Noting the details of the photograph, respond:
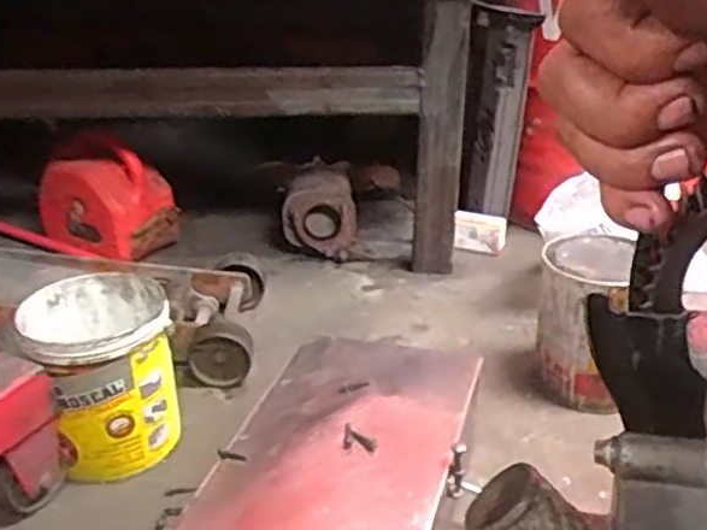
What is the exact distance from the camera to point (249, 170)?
5.321 ft

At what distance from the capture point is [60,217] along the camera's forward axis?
4.788ft

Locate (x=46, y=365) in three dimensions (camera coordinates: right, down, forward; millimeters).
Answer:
(-341, 112, 916)

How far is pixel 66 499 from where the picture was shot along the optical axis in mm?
979

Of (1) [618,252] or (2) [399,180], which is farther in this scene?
(2) [399,180]

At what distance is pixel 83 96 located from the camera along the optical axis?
128.5cm

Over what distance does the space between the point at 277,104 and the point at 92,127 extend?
314mm

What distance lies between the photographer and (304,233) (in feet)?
4.947

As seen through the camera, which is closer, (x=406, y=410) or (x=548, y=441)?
(x=406, y=410)

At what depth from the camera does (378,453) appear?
860 millimetres

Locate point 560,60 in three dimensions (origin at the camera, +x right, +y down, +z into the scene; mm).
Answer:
(64, -64, 245)

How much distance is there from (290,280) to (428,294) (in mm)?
248

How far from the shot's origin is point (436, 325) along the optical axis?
1326 millimetres

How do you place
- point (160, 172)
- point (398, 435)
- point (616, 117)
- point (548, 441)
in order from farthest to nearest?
point (160, 172)
point (548, 441)
point (398, 435)
point (616, 117)

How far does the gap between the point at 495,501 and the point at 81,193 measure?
127.6cm

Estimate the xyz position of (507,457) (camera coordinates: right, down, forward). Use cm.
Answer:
(20.0, 24.8, 103.5)

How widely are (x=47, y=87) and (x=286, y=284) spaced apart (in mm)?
501

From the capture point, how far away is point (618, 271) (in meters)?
1.054

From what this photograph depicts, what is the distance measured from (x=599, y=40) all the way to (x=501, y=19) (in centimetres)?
128.2

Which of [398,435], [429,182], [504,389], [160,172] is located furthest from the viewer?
[160,172]

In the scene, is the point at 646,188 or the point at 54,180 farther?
the point at 54,180

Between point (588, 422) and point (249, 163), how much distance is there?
85.1cm

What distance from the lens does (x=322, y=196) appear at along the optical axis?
147.1cm
